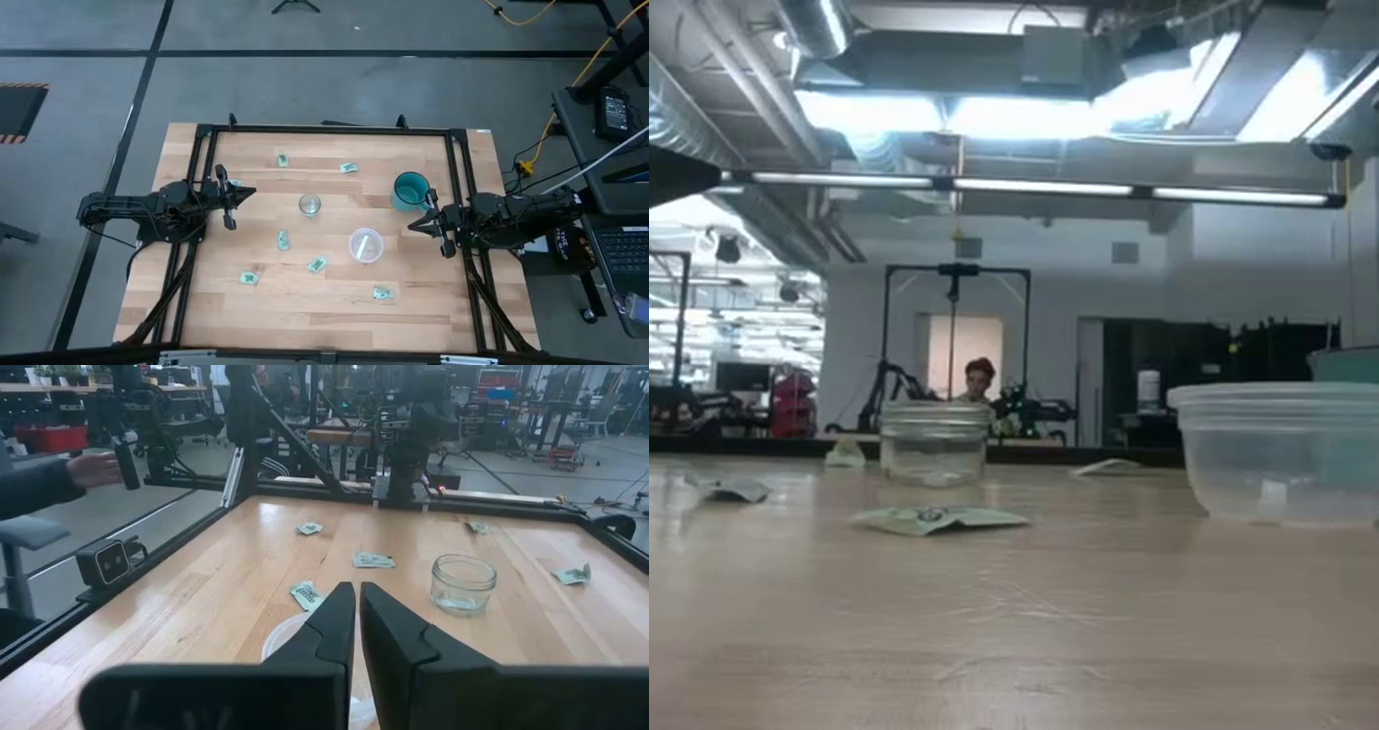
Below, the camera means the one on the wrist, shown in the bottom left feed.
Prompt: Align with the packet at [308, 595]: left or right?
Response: left

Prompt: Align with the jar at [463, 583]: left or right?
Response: right

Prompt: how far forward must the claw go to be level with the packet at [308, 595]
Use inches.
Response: 10.5

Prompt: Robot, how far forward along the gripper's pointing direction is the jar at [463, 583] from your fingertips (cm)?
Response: 23.1

